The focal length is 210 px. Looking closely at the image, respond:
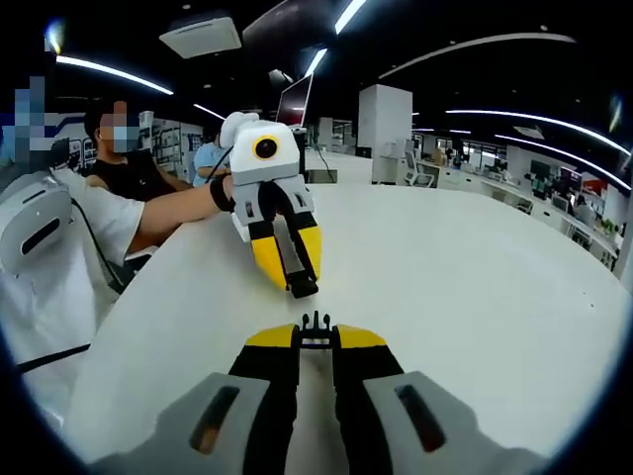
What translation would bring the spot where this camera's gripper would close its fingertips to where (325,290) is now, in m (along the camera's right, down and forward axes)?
(-0.002, -0.008, 0.057)

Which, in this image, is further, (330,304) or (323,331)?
(330,304)

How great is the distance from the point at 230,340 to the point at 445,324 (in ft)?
0.55

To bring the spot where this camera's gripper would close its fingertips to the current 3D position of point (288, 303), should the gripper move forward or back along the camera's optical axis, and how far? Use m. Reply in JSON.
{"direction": "forward", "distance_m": 0.038}

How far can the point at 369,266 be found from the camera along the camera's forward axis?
0.22 meters

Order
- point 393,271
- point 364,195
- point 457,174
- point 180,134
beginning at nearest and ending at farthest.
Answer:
point 393,271 → point 364,195 → point 457,174 → point 180,134

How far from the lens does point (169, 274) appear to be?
0.18 m

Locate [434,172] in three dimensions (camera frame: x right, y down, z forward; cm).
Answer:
(181.4, -99.3, 271.4)

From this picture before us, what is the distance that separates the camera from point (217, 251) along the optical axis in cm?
23.0

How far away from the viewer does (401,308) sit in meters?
0.16

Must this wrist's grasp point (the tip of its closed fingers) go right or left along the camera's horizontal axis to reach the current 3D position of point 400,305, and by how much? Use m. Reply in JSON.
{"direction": "right", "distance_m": 0.063}

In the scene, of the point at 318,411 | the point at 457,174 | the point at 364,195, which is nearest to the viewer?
the point at 318,411

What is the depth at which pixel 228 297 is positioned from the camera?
0.537ft

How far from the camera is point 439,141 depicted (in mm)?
4663

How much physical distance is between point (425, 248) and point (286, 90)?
931mm

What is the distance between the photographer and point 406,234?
0.30 metres

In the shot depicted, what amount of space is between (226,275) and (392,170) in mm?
4237

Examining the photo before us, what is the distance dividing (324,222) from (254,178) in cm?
14.4

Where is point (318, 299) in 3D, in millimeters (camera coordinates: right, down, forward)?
(3, 53, 173)

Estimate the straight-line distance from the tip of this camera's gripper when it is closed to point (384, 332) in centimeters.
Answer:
4.6

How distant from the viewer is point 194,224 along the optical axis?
30.1 cm

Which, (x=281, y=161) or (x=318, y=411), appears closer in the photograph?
(x=318, y=411)

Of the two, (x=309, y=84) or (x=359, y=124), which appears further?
(x=359, y=124)

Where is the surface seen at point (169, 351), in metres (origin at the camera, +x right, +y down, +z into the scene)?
(-0.100, 0.078, 0.101)

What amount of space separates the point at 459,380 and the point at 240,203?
0.25m

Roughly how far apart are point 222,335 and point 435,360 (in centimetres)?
15.3

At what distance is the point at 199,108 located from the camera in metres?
4.14
